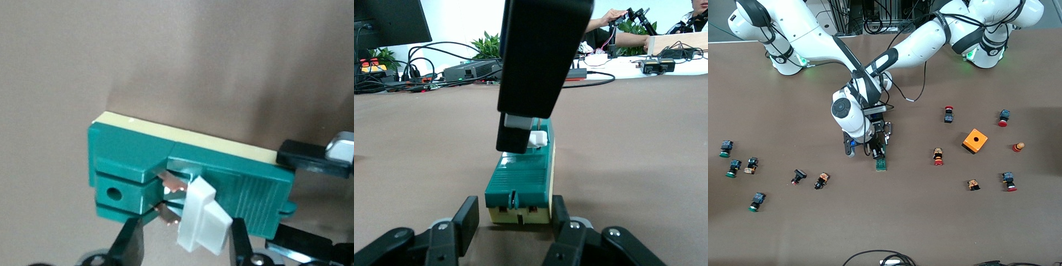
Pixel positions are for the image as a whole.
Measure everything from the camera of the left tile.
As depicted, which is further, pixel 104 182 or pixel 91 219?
pixel 91 219

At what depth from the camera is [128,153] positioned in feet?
0.54

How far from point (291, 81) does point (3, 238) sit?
273 mm

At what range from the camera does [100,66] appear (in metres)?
0.19

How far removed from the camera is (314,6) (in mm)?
143

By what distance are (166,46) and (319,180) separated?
0.394 feet

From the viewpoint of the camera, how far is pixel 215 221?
0.481ft

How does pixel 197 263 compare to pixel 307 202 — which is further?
pixel 197 263

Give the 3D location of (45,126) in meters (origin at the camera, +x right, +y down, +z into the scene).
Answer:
(-0.089, -0.005, 0.220)

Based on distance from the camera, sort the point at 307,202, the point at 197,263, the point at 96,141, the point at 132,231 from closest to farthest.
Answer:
the point at 132,231 → the point at 96,141 → the point at 307,202 → the point at 197,263

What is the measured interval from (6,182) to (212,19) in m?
0.20

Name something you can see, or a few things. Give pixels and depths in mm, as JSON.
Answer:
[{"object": "white lever", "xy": [202, 216], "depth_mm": 151}]

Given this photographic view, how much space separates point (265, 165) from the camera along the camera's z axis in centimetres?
16.5

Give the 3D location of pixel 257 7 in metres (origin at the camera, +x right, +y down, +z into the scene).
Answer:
(0.040, -0.063, 0.151)

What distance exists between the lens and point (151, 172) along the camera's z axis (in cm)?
15.9

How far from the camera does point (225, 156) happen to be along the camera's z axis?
0.17 meters

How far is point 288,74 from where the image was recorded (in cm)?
16.0

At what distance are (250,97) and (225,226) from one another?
7.2 centimetres
